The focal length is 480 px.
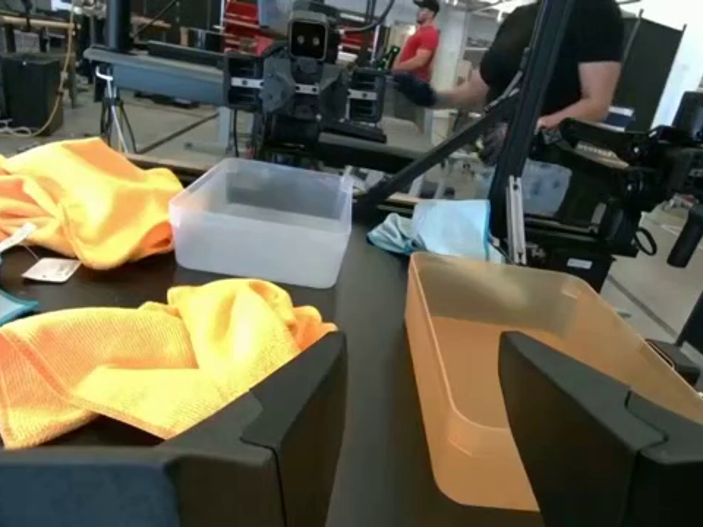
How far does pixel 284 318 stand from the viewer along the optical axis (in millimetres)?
368

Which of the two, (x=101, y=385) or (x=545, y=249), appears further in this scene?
(x=545, y=249)

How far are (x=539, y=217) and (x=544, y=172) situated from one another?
100mm

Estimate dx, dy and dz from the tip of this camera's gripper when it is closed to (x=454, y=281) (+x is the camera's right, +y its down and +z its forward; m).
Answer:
(0.091, -0.001, 0.379)

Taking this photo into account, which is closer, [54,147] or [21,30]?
[54,147]

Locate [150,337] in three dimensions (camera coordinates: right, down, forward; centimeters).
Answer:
(-13.5, 5.0, 32.9)

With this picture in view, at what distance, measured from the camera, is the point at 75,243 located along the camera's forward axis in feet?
1.569

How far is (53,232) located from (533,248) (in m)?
0.704

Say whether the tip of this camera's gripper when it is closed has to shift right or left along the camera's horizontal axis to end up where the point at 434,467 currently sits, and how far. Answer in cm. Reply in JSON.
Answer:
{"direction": "right", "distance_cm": 3.7}

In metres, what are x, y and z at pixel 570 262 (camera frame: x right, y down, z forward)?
(0.401, -0.001, 0.840)

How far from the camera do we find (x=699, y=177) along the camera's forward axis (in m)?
0.581

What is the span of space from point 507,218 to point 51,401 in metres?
0.647

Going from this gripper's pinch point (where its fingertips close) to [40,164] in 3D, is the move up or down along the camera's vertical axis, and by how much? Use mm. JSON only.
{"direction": "up", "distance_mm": 125}

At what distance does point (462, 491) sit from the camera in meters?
0.281

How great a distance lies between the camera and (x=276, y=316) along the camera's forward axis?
339mm

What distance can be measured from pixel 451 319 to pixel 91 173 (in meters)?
0.419

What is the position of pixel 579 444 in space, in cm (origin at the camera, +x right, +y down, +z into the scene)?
(3.4, 2.7, 6.9)

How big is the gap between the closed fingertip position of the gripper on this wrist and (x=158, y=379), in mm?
245

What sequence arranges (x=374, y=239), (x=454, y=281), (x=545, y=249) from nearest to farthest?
(x=454, y=281) < (x=374, y=239) < (x=545, y=249)

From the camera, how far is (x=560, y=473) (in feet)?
0.245

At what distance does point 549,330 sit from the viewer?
50.3 cm

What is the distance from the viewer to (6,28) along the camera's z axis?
14.131 ft

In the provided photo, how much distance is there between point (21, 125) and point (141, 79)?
4015 mm

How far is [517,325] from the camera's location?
50.5 centimetres

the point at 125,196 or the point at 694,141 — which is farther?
the point at 694,141

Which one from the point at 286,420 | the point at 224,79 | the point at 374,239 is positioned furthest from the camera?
the point at 374,239

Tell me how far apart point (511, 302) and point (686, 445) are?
46.0cm
